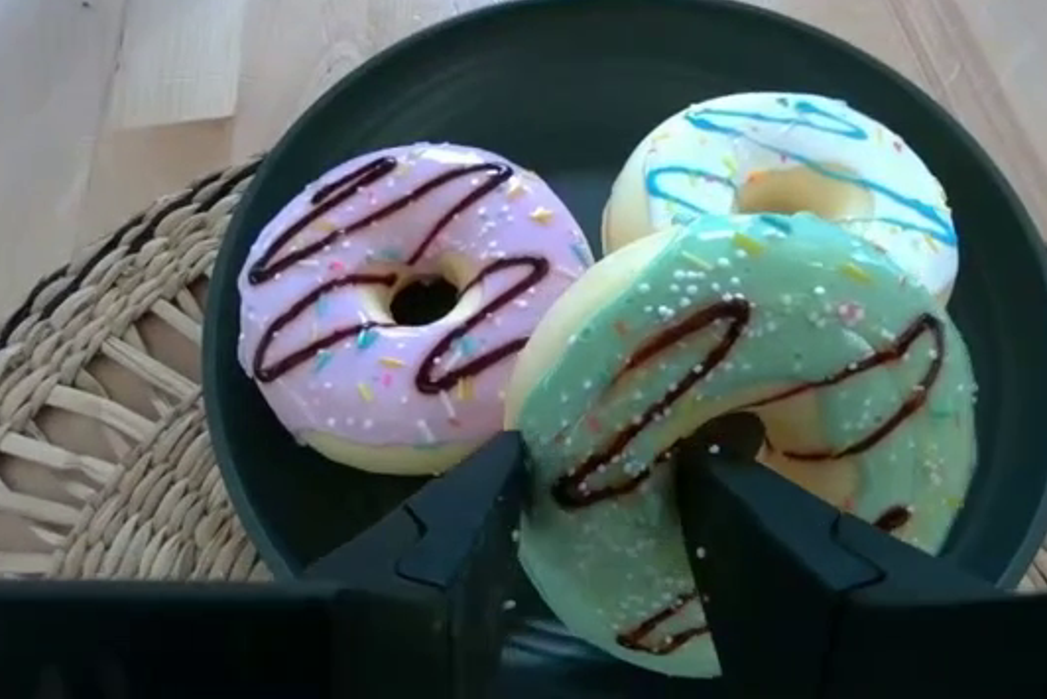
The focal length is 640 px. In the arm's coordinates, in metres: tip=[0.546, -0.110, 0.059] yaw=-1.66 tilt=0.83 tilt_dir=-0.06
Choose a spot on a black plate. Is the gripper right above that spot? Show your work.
Black plate: pixel (304, 481)
Where the gripper would land: (603, 462)
Offset right in the picture: about -0.065 m
Offset up in the picture: about 0.006 m (as if seen from straight overhead; perspective puts the point's pixel below the landing spot)
Picture right, in the arm's axes = (cos(yaw), sin(yaw)) = (cos(-1.66), sin(-1.66)) = (-0.089, -0.996)
Picture up, in the arm's axes = (-sin(yaw), cos(yaw)) = (0.996, -0.089)
Move = offset right * picture right + offset up * picture up = -0.065 * (-0.089, -0.996) + 0.006 * (0.996, -0.089) = (0.012, 0.064) m
Goal = tip + move = (0.546, -0.110) + (0.012, 0.064) = (0.558, -0.046) m
Length of the move = sqrt(0.012^2 + 0.064^2) = 0.065 m
Lined up (within 0.02 m)? 0.065 >= 0.02, so no
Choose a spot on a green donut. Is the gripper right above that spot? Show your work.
Green donut: pixel (756, 416)
Where the gripper would land: (603, 462)
Offset right in the picture: about 0.022 m
Offset up in the picture: about 0.002 m
Picture right, in the arm's axes = (cos(yaw), sin(yaw)) = (cos(-1.66), sin(-1.66)) = (-0.089, -0.996)
Picture up, in the arm's axes = (-sin(yaw), cos(yaw)) = (0.996, -0.089)
Move = offset right * picture right + offset up * picture up = 0.022 * (-0.089, -0.996) + 0.002 * (0.996, -0.089) = (0.000, -0.022) m
Goal = tip + move = (0.546, -0.110) + (0.000, -0.022) = (0.546, -0.132) m
Length of the move = sqrt(0.000^2 + (-0.022)^2) = 0.022 m
Lined up (within 0.02 m)? 0.022 >= 0.02, so no
